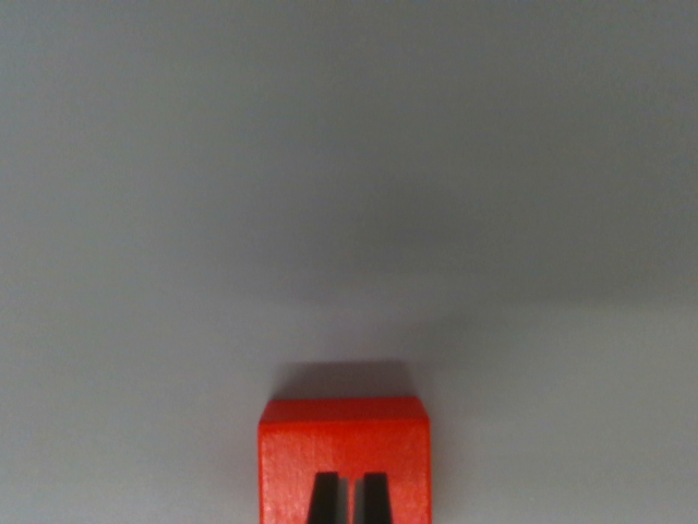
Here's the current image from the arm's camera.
How far is pixel column 363, row 278 from where the picture was taken (inches)? Round it. Number only. -> 7
Quick one: depth of pixel column 536, row 141 (inches)? Round it. Number only. -> 7
Now find how far pixel column 363, row 278 is from pixel column 443, row 140. Answer in inches. Round it. Number only. -> 2
What's the camera's distance to pixel column 443, row 140 (inches)? Round it. Number only. -> 7
Find the depth of pixel column 635, row 224. Answer in inches. Round it. Number only. -> 7
Depth of pixel column 392, row 472 from the viewer (inches)? Round it. Number only. -> 7
